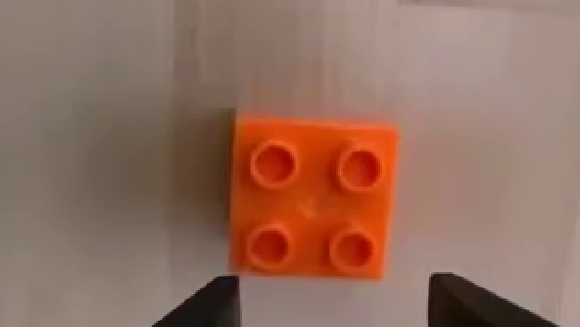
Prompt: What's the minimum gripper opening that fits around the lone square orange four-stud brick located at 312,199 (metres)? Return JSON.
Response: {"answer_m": 0.031}

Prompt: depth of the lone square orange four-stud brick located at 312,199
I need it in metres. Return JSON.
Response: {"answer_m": 0.114}

